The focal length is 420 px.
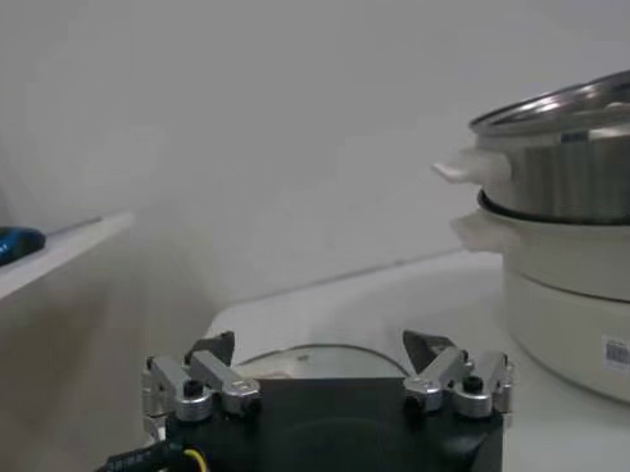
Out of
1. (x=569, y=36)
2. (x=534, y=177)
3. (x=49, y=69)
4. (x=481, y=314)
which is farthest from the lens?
(x=49, y=69)

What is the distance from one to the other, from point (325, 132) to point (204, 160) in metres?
0.200

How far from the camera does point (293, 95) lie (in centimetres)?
64.9

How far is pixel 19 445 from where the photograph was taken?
83.2cm

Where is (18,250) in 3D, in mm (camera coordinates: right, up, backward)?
(-315, -16, -430)

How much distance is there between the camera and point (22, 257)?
434mm

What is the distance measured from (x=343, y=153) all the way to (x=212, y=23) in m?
0.277

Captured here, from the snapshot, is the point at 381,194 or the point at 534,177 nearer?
the point at 534,177

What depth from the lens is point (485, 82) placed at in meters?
0.633

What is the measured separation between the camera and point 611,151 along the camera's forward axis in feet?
0.844

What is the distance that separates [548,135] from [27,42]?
74.8 centimetres

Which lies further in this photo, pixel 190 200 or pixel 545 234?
pixel 190 200

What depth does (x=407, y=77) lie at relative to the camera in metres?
0.635

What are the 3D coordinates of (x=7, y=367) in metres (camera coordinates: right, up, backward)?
(-0.603, -0.257, -0.789)

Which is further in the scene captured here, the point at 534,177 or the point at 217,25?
the point at 217,25

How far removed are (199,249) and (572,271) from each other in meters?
0.562

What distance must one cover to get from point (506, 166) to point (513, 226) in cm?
4.8

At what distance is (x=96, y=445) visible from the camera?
2.707ft

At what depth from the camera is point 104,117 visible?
668 millimetres

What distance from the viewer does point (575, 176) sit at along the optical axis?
0.280 m

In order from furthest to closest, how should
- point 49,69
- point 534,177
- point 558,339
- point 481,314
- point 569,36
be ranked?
point 49,69 > point 569,36 > point 481,314 > point 558,339 > point 534,177

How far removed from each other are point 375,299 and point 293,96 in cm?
33.0

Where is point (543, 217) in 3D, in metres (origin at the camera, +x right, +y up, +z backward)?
(0.166, 0.013, -0.312)
